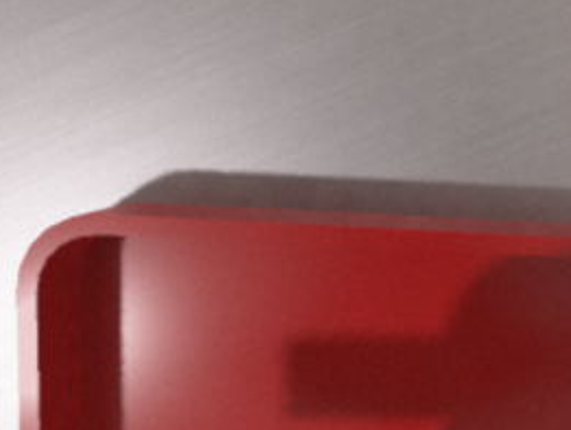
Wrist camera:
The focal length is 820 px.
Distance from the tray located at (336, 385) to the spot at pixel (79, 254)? Roughly 47 millimetres in a straight line.
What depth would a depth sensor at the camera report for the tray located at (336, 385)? Roughly 139 millimetres.
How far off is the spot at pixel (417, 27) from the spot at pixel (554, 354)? My estimate is 59 millimetres.
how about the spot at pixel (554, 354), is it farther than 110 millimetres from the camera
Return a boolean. true
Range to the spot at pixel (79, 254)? 140 millimetres, roughly.
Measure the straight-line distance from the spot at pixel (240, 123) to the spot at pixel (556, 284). That's roughly 59 millimetres.
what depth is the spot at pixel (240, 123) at 140 millimetres.
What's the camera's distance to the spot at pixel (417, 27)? Close to 134 millimetres.
